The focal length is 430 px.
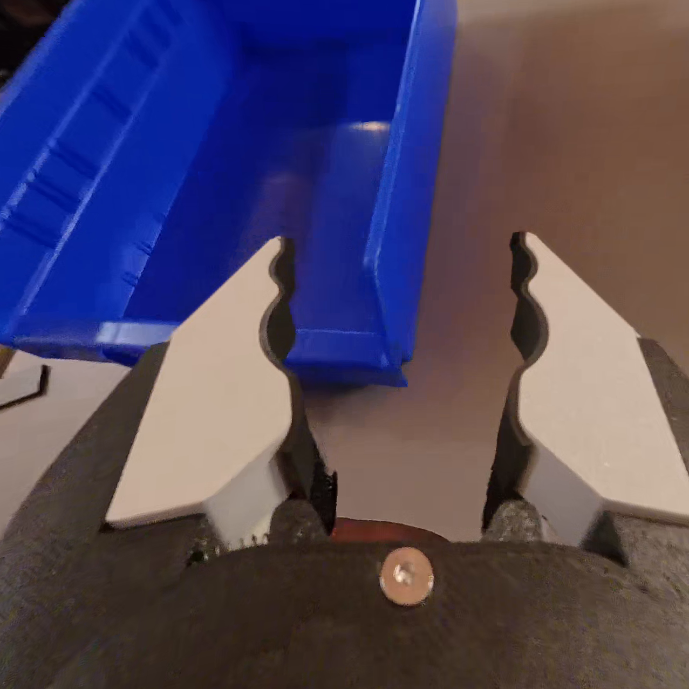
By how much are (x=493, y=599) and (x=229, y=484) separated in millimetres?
39

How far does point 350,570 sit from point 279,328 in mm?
59

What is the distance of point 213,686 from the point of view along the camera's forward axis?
0.050 meters

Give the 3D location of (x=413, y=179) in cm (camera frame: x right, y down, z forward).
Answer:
(2.9, -7.0, 17.0)

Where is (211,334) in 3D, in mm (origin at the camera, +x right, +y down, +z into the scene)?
(-27, -3, 98)

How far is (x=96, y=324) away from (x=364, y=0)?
283mm

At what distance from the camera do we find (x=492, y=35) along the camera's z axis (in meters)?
0.268

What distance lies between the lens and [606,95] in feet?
0.723

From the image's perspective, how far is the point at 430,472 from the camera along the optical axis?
7.63 inches

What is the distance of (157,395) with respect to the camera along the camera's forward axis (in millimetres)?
86

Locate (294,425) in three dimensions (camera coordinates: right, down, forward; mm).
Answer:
(-8, 13, 77)

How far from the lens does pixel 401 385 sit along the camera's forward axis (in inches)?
7.81

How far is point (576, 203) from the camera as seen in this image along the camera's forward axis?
20.7 centimetres

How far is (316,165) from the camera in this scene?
0.281 metres

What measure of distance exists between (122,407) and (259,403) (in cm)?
2.4

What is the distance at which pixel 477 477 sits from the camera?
0.186 meters
